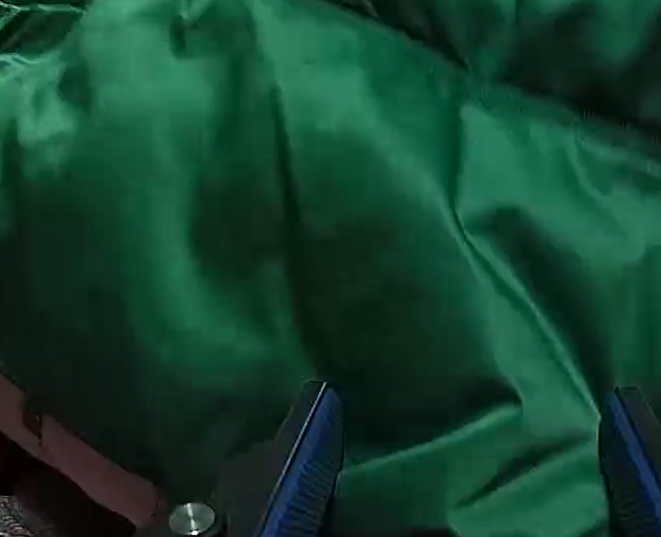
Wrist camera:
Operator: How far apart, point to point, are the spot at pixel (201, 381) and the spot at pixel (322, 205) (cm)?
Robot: 4.8
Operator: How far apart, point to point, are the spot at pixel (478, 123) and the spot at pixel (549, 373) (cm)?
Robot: 5.3
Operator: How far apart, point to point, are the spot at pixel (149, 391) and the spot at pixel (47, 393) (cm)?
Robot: 4.7
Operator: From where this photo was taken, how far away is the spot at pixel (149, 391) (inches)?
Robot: 5.6
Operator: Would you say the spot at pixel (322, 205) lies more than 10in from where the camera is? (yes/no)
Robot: No
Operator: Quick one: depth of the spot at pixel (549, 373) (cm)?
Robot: 11.4
